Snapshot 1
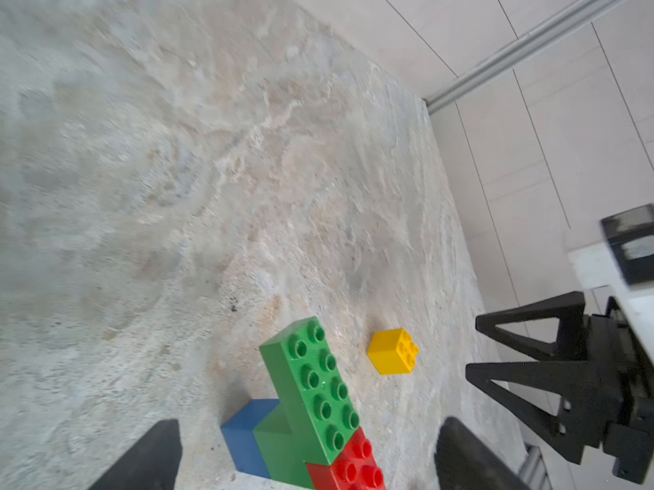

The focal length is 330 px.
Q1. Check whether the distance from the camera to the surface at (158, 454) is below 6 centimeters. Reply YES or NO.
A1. NO

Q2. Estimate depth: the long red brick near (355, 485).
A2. about 17.1 centimeters

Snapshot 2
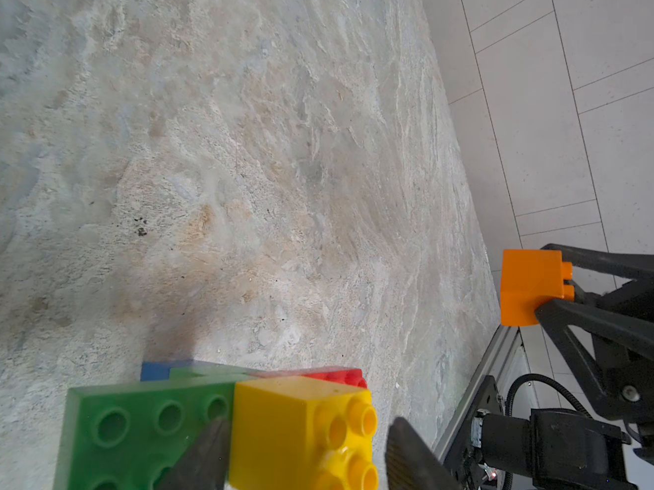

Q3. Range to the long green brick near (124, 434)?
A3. about 8.6 centimeters

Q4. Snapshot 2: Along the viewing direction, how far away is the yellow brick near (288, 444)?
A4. about 9.3 centimeters

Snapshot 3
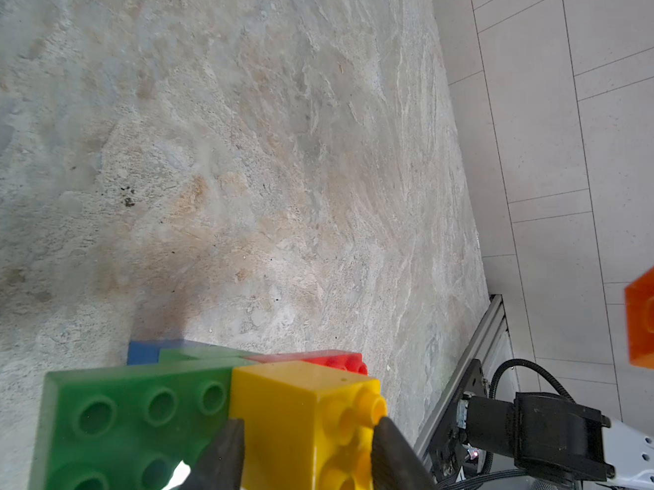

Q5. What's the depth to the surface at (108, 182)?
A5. about 16.5 centimeters

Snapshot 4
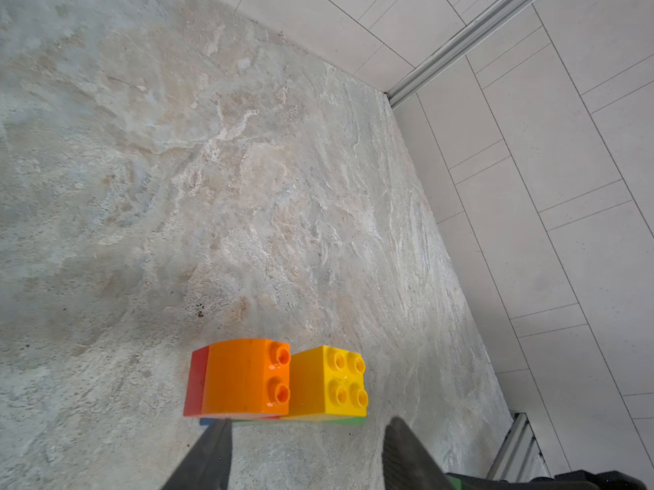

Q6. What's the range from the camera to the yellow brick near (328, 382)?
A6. about 16.9 centimeters

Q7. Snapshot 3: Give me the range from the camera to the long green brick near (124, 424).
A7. about 8.0 centimeters

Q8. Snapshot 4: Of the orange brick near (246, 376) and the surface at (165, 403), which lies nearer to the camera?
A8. the orange brick near (246, 376)

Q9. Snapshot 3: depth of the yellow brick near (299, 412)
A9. about 8.4 centimeters

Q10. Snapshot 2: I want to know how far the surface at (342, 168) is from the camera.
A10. about 34.2 centimeters

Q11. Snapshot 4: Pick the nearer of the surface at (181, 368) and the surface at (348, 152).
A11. the surface at (181, 368)

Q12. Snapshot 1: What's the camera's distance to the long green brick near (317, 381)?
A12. about 16.7 centimeters

